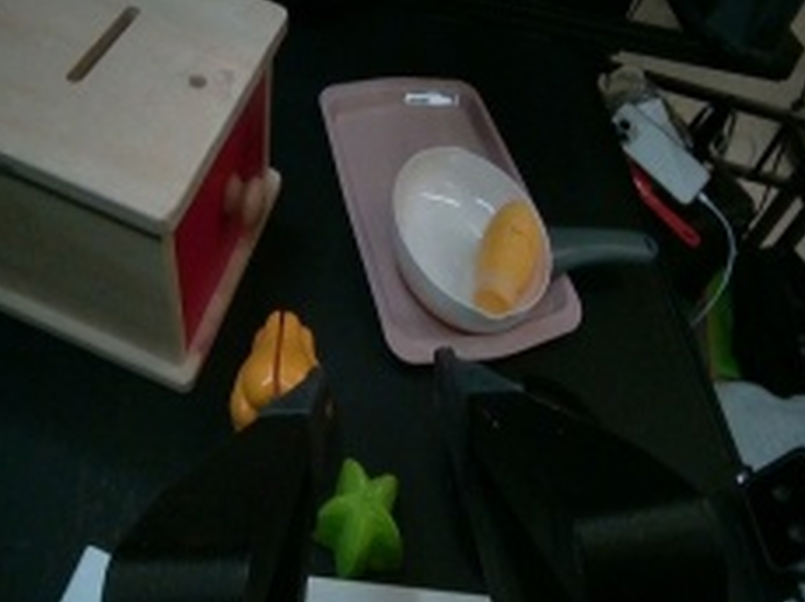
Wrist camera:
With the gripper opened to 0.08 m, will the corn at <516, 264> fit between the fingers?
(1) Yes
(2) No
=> 1
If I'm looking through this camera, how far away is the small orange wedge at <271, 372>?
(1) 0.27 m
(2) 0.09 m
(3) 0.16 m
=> 1
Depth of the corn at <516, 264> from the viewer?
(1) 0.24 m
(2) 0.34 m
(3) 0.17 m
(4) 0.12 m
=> 2
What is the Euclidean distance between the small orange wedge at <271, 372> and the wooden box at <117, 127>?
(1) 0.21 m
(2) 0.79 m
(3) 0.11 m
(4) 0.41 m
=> 3
